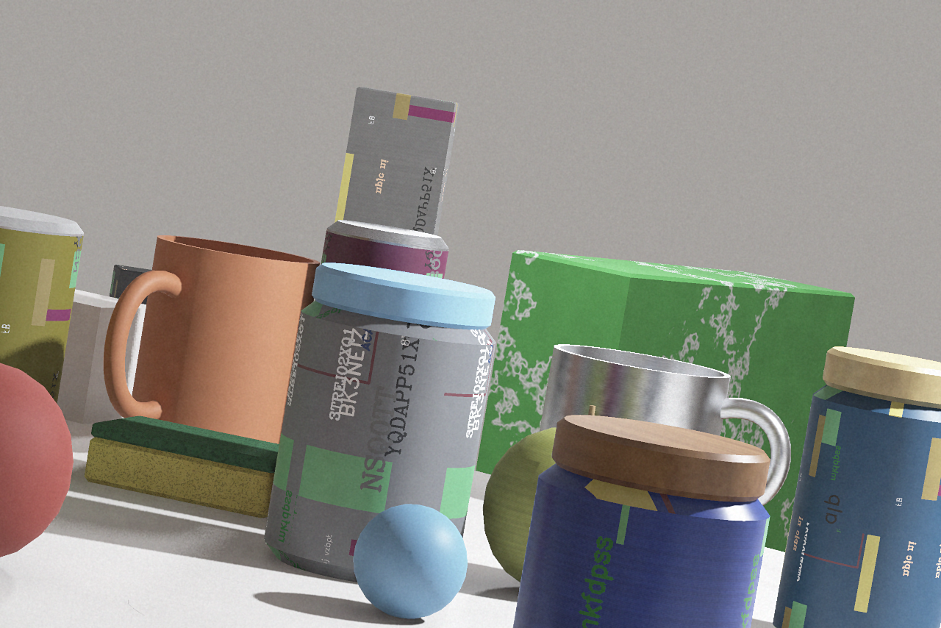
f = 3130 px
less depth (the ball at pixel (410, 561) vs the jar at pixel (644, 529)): The jar
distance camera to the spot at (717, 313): 11.3ft
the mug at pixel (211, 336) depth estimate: 4.8ft
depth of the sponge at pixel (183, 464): 4.5ft
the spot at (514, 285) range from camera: 11.1ft
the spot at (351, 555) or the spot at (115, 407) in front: The spot at (351, 555)
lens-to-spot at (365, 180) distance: 4.8ft
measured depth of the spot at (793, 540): 4.1ft
